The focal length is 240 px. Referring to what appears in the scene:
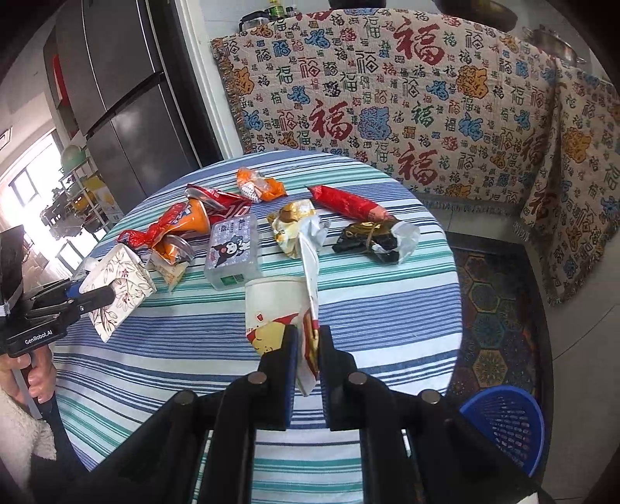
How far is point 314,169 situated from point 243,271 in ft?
0.852

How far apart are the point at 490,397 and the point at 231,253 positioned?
501 millimetres

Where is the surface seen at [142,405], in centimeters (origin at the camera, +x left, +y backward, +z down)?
(16.0, -16.3, 13.5)

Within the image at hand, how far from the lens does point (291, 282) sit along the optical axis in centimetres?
16.8

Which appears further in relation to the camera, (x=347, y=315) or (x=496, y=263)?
(x=496, y=263)

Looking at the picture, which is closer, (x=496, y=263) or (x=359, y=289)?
(x=359, y=289)

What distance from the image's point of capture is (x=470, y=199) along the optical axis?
57.5cm

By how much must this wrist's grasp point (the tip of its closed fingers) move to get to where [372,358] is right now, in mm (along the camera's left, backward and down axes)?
(-52, -47, 35)

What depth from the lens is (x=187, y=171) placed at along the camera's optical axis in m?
0.757

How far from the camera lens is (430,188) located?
1.976 ft

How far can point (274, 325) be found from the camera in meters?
0.144

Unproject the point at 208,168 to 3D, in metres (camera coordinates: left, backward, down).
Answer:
(0.234, -0.503, -0.240)

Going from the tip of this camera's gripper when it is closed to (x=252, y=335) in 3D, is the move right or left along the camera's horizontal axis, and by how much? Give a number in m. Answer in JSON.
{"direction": "left", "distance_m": 0.035}

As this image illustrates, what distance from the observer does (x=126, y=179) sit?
0.885 metres

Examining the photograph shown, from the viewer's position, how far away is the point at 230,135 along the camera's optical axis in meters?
0.630

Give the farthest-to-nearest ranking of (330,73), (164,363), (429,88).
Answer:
(330,73)
(429,88)
(164,363)

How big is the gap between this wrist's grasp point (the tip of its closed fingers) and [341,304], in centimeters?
9.1

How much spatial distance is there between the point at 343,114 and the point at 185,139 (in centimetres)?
52.3

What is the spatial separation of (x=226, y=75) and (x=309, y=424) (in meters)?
0.778

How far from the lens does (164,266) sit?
9.69 inches

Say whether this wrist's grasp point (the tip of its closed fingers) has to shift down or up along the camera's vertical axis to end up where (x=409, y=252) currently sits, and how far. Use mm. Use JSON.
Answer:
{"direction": "up", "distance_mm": 52}

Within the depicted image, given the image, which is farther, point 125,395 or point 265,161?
point 265,161

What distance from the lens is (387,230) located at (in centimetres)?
22.6

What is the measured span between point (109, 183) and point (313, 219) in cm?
141.3

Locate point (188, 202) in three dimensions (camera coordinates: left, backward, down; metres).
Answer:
(0.143, -0.259, -0.081)

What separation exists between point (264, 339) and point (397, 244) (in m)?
0.153

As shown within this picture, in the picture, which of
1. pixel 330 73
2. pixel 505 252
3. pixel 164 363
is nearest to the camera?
pixel 164 363
